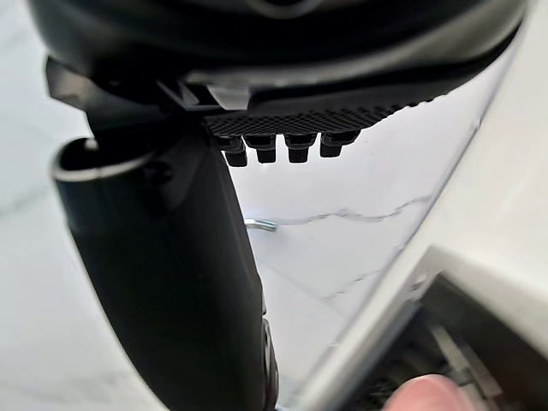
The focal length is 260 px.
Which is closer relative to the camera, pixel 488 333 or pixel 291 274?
pixel 488 333

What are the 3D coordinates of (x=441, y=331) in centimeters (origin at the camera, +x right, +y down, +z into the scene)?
(17.7, 13.5, 28.1)

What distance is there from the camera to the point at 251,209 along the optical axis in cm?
52.1

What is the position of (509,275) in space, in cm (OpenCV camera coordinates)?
(19.1, 5.6, 21.3)

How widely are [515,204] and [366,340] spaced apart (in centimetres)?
25.2

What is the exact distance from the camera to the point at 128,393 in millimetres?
586

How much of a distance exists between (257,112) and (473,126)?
0.512m

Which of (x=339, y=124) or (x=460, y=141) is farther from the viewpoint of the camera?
(x=460, y=141)

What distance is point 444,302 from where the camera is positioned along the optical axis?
28.4 centimetres

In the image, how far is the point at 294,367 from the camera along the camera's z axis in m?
0.508

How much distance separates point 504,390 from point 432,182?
339 millimetres

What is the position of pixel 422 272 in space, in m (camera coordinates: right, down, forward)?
(0.191, 0.086, 0.344)

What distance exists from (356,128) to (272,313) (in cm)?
49.8

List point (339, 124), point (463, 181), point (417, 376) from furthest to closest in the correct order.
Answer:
point (463, 181), point (417, 376), point (339, 124)

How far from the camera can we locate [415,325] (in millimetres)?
299

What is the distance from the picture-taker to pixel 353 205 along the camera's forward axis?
1.568ft

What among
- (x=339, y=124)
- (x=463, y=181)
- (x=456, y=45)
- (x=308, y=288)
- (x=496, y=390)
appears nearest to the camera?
(x=456, y=45)

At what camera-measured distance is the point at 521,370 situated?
16.8 centimetres

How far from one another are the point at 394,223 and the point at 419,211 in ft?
0.151

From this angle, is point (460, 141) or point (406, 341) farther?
point (460, 141)

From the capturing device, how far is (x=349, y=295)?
483 millimetres

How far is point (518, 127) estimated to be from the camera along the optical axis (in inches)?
12.62

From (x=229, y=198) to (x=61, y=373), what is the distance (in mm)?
837
